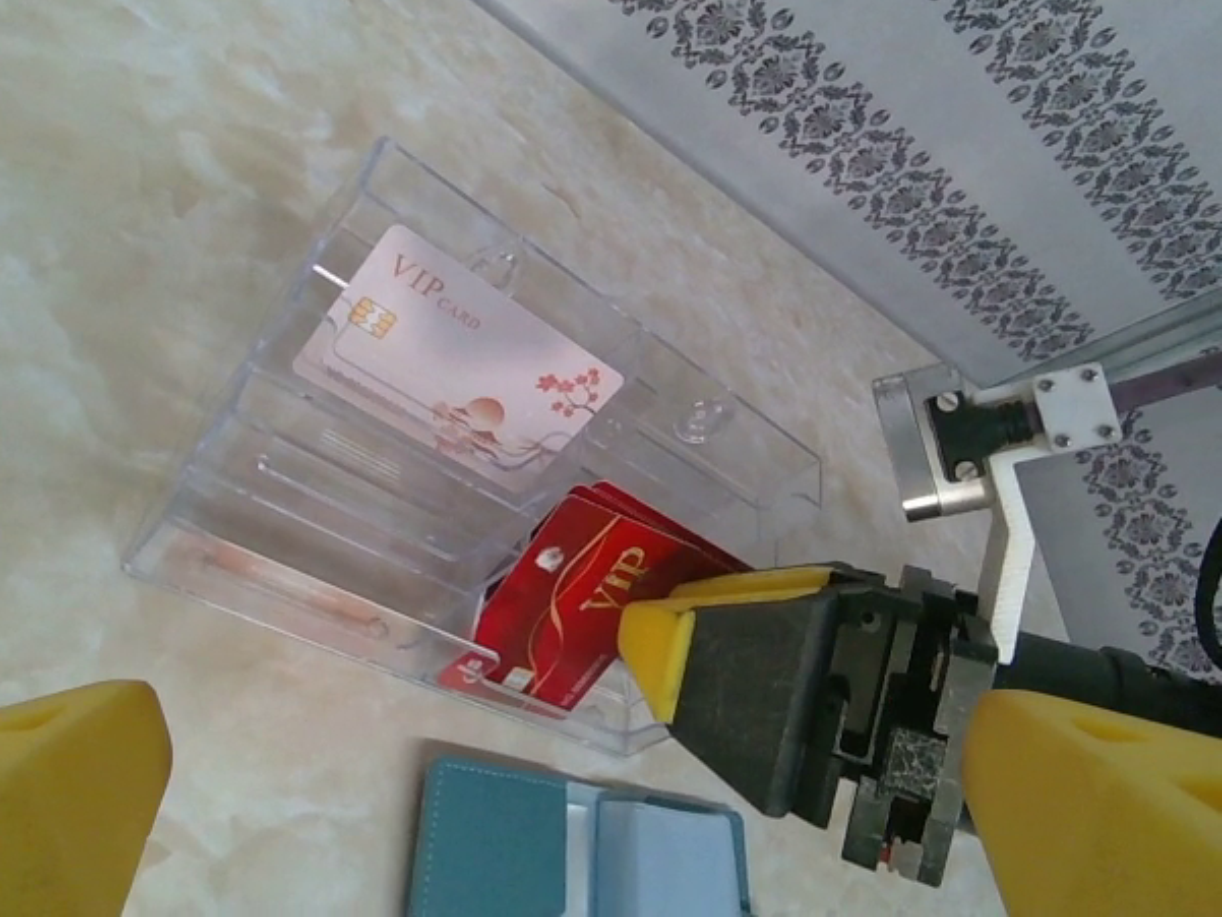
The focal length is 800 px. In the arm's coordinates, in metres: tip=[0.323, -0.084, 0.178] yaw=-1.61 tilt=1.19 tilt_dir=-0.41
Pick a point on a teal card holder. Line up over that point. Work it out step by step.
Teal card holder: at (533, 859)
Spot straight below the gripper: (118, 846)
Offset right in the image ~ 0.125 m
Offset up in the image ~ 0.007 m
Image right, in the arm's axes = (cos(yaw), sin(yaw)) = (cos(-1.61), sin(-1.61)) = (-0.039, -0.999)
Image up, in the arm's axes = (-sin(yaw), cos(yaw)) = (0.999, -0.039)
Move = offset right * image right + offset up * image up = 0.125 * (-0.039, -0.999) + 0.007 * (0.999, -0.039) = (0.002, -0.125) m
Goal = tip + move = (0.323, -0.084) + (0.002, -0.125) = (0.325, -0.209) m
Distance to move = sqrt(0.002**2 + (-0.125)**2) = 0.125 m
Lined up to begin with (within 0.02 m)? 0.125 >= 0.02, so no
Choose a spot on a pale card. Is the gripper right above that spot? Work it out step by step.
Pale card: at (460, 350)
Spot straight below the gripper: (118, 846)
Offset right in the image ~ 0.033 m
Offset up in the image ~ 0.126 m
Image right, in the arm's axes = (cos(yaw), sin(yaw)) = (cos(-1.61), sin(-1.61)) = (-0.039, -0.999)
Image up, in the arm's axes = (-sin(yaw), cos(yaw)) = (0.999, -0.039)
Move = offset right * image right + offset up * image up = 0.033 * (-0.039, -0.999) + 0.126 * (0.999, -0.039) = (0.125, -0.038) m
Goal = tip + move = (0.323, -0.084) + (0.125, -0.038) = (0.448, -0.122) m
Distance to move = sqrt(0.125**2 + (-0.038)**2) = 0.131 m
Lined up (within 0.02 m)? 0.131 >= 0.02, so no
